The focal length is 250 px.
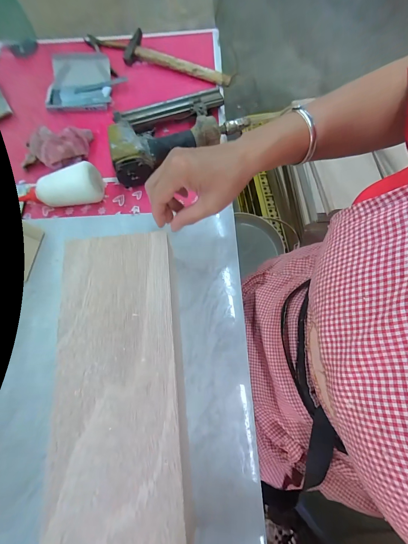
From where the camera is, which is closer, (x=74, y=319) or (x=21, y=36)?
(x=74, y=319)

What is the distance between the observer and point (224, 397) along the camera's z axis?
33.3 centimetres

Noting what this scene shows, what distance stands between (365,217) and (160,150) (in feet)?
1.18

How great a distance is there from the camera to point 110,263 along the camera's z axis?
0.30m

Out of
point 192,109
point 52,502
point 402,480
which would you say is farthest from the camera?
point 192,109

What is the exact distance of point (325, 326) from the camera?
0.20 metres

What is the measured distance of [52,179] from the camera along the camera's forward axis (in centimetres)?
42.0

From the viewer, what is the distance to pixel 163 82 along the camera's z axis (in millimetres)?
567

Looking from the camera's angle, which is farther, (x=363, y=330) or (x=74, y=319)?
(x=74, y=319)

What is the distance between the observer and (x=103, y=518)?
22.1 centimetres

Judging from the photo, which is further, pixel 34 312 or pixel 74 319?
pixel 34 312

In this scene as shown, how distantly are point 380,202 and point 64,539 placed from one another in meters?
0.38

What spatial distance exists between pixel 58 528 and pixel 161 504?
0.09 m

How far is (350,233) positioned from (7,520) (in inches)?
19.09

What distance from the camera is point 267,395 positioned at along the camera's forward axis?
14.36 inches

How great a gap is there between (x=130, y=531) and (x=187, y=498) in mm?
99

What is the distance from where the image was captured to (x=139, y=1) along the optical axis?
64.1 centimetres

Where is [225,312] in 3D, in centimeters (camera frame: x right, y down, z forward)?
(3.2, 6.0, 37.0)

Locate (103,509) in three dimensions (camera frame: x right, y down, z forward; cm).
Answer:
(-9.0, 21.1, 22.4)

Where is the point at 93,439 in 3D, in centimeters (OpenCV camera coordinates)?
(-10.6, 16.1, 24.0)

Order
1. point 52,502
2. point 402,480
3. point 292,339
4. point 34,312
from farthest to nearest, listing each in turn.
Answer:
point 34,312, point 292,339, point 52,502, point 402,480

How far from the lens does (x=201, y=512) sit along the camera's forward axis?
293mm

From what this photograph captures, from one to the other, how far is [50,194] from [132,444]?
1.299ft
